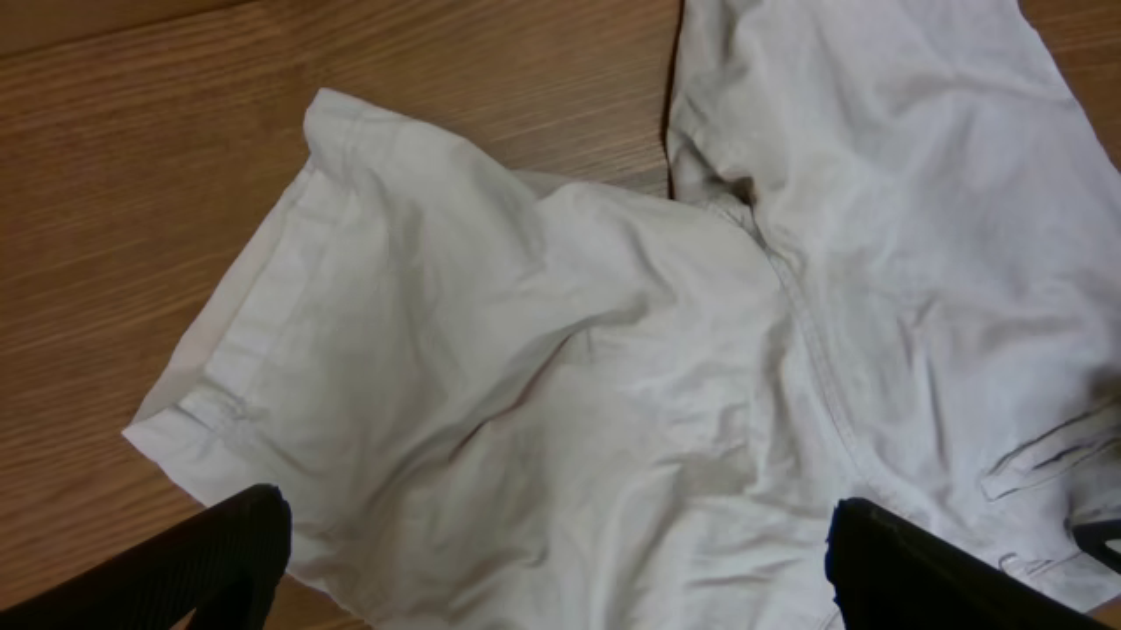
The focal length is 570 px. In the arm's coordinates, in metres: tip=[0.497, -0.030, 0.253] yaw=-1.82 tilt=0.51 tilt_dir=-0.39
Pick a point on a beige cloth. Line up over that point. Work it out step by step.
Beige cloth: at (563, 384)
Spot straight below the gripper: (527, 393)
Gap right in the picture ≈ 0.021 m
Gap up in the picture ≈ 0.005 m
Picture right, in the arm's axes = (cos(yaw), sin(yaw)) = (cos(-1.82), sin(-1.82)) = (-0.247, -0.969)
Picture up, in the arm's axes = (-sin(yaw), cos(yaw)) = (0.969, -0.247)
Move = gap right * picture right + gap up * picture up = 0.021 * (-0.247, -0.969) + 0.005 * (0.969, -0.247) = (0.000, -0.022) m
New position = tip + move = (0.497, -0.030) + (0.000, -0.022) = (0.497, -0.052) m
Distance to move = sqrt(0.000^2 + (-0.022)^2) = 0.022 m
Lined up to begin with (within 0.02 m)? 0.022 >= 0.02, so no
